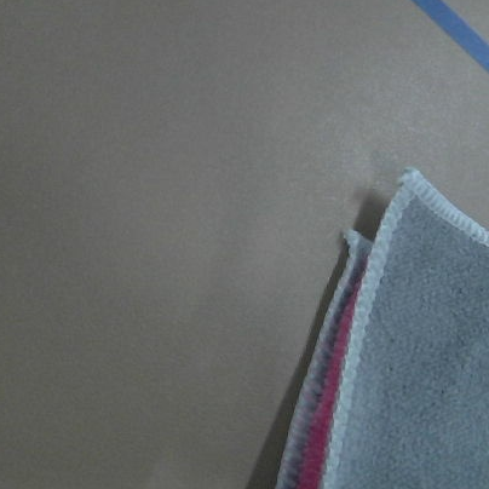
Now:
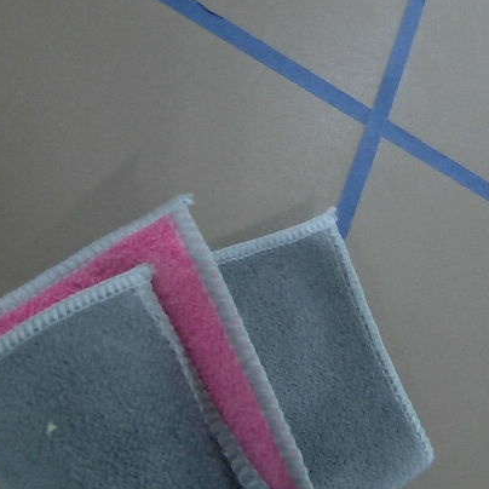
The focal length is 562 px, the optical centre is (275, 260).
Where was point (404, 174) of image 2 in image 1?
out of view
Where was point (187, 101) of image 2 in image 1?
out of view
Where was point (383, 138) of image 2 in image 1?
out of view
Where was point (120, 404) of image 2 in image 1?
out of view
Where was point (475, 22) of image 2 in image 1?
out of view
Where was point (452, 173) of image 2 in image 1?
out of view
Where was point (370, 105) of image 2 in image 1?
out of view
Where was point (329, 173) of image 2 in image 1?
out of view
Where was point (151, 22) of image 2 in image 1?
out of view
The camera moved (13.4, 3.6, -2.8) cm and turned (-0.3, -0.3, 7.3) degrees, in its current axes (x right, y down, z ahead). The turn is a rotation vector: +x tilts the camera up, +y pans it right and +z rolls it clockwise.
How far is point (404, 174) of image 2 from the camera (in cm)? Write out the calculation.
Match in image 1: out of view, so can't triangulate
Estimated depth ≈ 28.5 cm
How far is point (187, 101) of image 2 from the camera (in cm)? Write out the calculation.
Match in image 1: out of view, so can't triangulate
Estimated depth ≈ 24.4 cm
